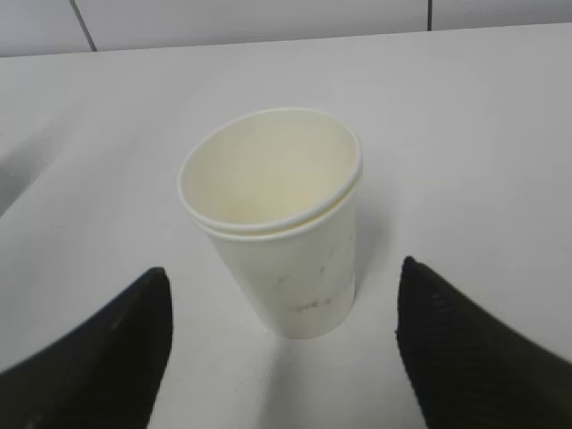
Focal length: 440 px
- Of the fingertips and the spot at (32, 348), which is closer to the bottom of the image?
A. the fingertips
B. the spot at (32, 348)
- B. the spot at (32, 348)
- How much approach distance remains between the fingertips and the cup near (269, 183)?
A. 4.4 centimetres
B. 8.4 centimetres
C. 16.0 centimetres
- B. 8.4 centimetres
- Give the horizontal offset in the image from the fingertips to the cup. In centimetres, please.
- 0.5 centimetres to the left
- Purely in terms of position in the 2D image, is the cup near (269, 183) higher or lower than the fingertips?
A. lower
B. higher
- B. higher
